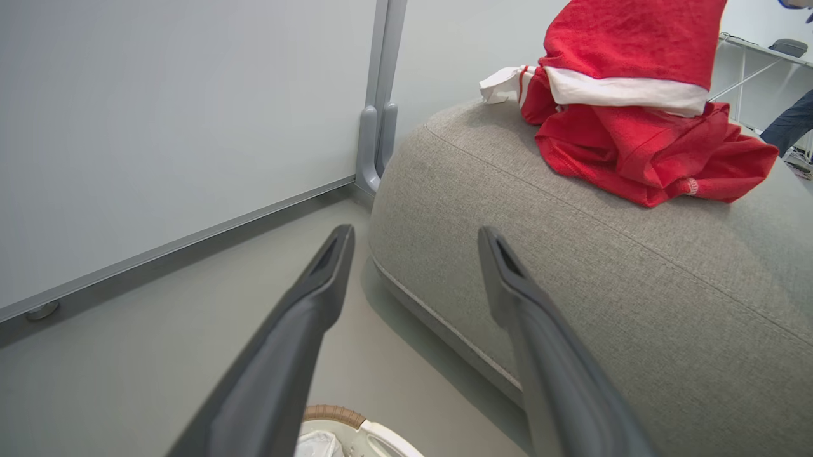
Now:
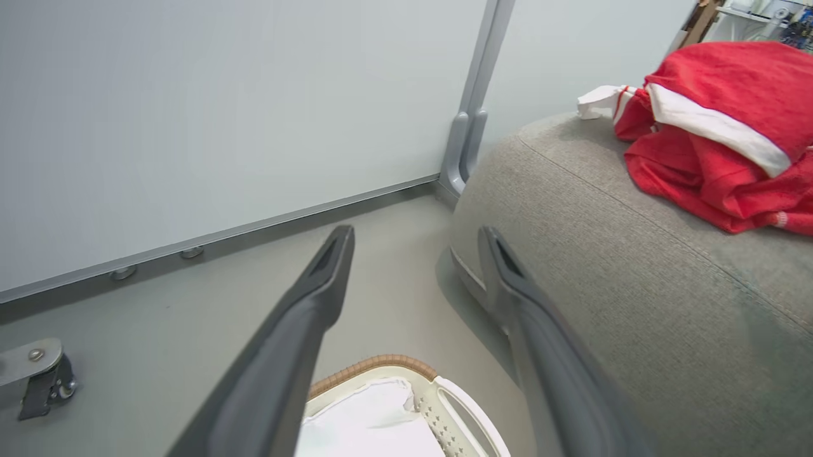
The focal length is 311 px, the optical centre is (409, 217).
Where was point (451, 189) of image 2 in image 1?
[370, 190]
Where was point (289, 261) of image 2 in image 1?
[182, 300]
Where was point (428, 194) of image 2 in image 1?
[346, 198]
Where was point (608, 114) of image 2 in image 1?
[514, 97]
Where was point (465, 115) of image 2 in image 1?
[373, 109]
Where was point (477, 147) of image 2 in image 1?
[391, 143]
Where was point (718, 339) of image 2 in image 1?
[652, 321]
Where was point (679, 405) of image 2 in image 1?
[622, 394]
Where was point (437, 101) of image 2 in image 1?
[340, 96]
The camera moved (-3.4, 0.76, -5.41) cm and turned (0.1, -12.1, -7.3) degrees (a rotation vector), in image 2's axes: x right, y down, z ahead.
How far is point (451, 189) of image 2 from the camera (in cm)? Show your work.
In image 1: (370, 190)
Lens distortion: small
Without the rotation = (370, 190) rotated by (-0.1, 12.1, 7.3) degrees = (439, 190)
Disparity in x = 439 - 451 = -12 px
Pixels from centre = 439 - 409 = 30 px
Depth = (focal length · move right - pixels from centre · move ahead) / disparity = (311 · (-3.4) - 30 · (-5.41)) / (-12) = (-1057.4 - (-162.3)) / (-12) = -895.1 / (-12) = 74.6 cm
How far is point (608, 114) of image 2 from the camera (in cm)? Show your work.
In image 1: (514, 97)
Lens distortion: small
Without the rotation = (514, 97) rotated by (-0.1, 12.1, 7.3) degrees = (611, 105)
Disparity in y = 105 - 114 = -9 px, too small to triangulate
Depth by eye ≈ 43.1 cm
